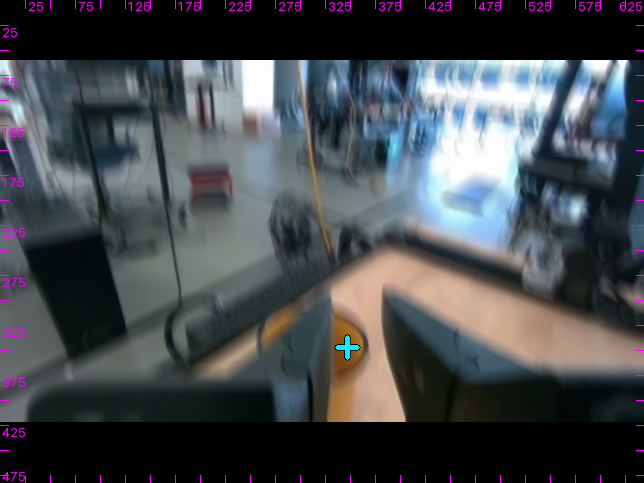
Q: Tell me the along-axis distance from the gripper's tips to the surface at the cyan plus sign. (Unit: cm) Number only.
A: 20.8
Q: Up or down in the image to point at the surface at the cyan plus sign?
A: down
